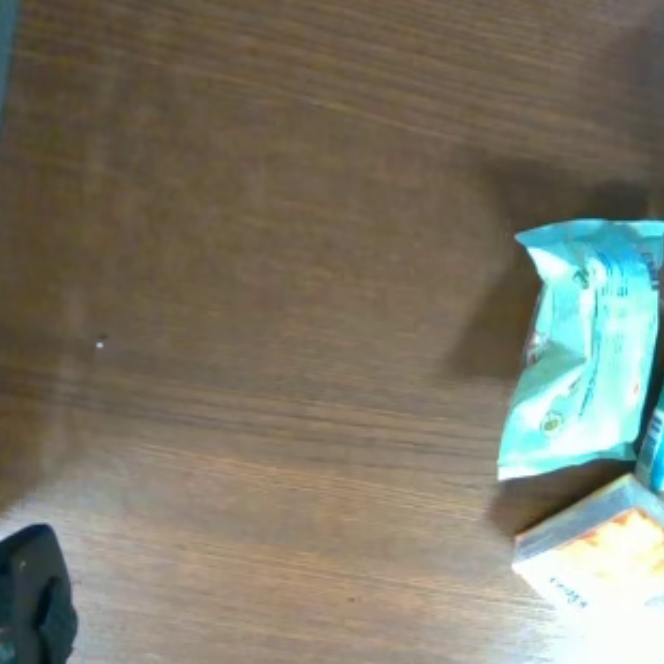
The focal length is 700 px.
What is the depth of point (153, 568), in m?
0.363
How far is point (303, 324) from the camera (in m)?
0.345
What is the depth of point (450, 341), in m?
0.350
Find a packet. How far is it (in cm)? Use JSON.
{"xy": [572, 427], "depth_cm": 31.7}
